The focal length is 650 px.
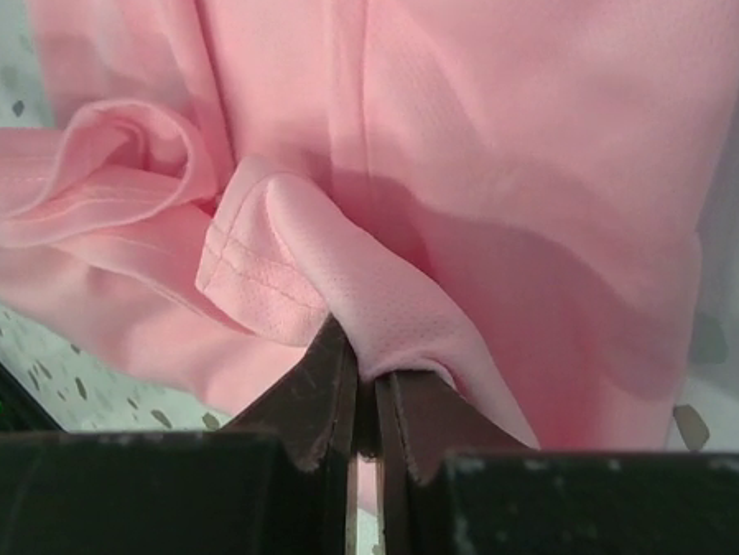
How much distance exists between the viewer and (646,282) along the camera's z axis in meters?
0.130

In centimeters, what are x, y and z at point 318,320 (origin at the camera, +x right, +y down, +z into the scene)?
(-1.2, 1.0, 15.1)

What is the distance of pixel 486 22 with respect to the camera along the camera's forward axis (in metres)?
0.125

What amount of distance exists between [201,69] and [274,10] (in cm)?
3.7

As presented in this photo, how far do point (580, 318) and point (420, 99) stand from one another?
0.061 metres

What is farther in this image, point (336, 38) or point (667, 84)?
point (336, 38)

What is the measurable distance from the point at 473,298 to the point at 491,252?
14 mm

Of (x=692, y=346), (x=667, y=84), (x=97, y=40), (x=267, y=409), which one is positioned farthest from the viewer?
(x=97, y=40)

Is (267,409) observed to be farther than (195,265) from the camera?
No

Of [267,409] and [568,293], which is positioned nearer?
[267,409]

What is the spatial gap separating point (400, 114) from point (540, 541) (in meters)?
0.128

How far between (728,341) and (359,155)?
9.3 cm

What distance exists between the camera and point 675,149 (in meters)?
0.114

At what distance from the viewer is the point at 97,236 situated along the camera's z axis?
195mm

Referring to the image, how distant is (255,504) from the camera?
0.034 meters

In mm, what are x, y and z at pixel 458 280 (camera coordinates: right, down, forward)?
(22, 1, 159)

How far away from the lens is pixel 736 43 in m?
0.102

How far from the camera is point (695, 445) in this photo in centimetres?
3.4

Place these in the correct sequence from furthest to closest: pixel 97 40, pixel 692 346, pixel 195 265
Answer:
pixel 97 40 → pixel 195 265 → pixel 692 346

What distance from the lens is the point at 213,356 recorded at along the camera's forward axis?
0.212 metres

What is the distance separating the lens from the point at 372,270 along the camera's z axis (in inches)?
5.00

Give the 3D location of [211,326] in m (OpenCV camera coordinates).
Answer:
(-0.050, 0.015, 0.206)

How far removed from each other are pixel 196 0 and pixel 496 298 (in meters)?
0.121
